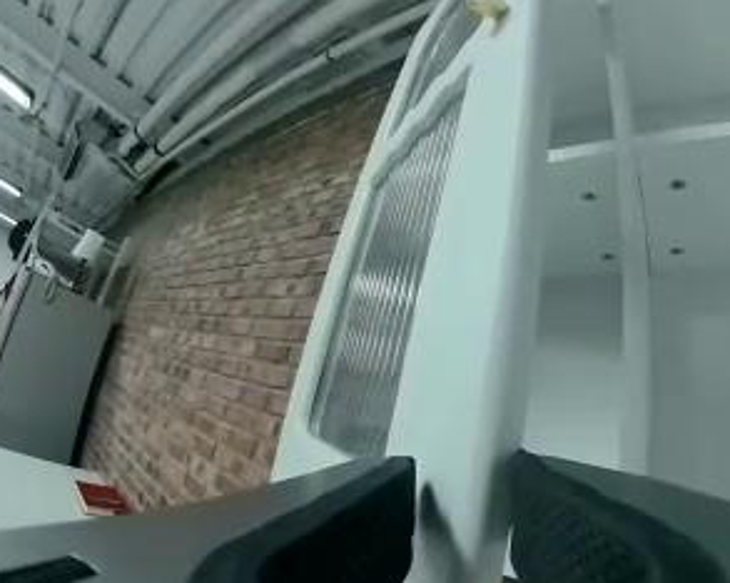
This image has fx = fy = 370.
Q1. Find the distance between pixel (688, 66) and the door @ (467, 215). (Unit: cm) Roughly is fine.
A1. 57 centimeters

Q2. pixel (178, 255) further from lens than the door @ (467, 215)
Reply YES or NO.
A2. YES

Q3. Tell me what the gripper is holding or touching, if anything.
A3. The gripper has the edge of an open white cabinet door with a ribbed glass panel between its fingers.

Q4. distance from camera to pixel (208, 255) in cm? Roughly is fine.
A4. 153 centimeters

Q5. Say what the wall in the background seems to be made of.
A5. The wall seems to be made of brown and reddish bricks.

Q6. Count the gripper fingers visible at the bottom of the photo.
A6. There are two gripper fingers visible.

